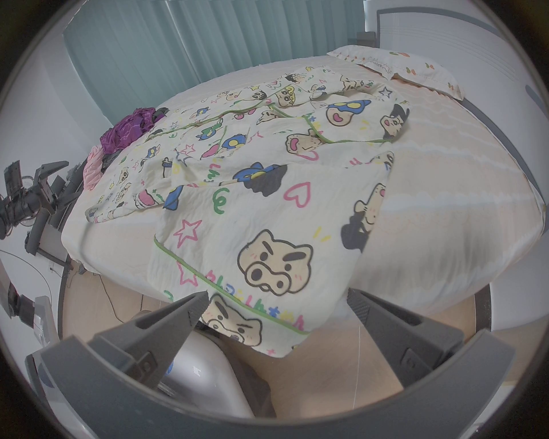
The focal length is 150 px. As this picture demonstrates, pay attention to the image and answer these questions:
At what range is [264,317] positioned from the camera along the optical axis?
0.286ft

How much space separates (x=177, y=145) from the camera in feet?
0.706

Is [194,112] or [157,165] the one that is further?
[194,112]

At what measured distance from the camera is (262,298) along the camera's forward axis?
0.290 ft

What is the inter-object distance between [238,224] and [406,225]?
0.120m

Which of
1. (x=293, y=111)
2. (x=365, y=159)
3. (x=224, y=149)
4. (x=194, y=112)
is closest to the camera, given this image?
(x=365, y=159)

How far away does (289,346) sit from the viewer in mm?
83

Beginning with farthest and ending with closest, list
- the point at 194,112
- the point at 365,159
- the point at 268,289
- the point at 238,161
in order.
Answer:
the point at 194,112, the point at 238,161, the point at 365,159, the point at 268,289

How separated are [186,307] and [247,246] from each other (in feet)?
0.176

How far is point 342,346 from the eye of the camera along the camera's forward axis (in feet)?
1.096

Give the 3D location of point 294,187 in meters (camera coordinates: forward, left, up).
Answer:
(0.108, -0.015, 0.024)

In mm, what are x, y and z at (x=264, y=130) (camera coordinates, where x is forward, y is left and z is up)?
(163, 12, 109)

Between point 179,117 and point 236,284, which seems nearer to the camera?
point 236,284

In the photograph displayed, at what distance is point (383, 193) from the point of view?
0.307ft

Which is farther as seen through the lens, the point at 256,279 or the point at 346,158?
the point at 346,158

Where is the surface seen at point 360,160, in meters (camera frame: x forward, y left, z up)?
(0.109, -0.073, 0.050)

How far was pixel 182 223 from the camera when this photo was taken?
118 millimetres

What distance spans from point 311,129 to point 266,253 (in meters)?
0.134

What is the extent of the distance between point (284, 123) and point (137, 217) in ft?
0.730

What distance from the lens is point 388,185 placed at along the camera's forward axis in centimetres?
9.7

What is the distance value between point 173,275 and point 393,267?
0.174 metres

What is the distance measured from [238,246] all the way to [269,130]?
14.0 cm

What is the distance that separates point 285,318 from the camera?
82 mm
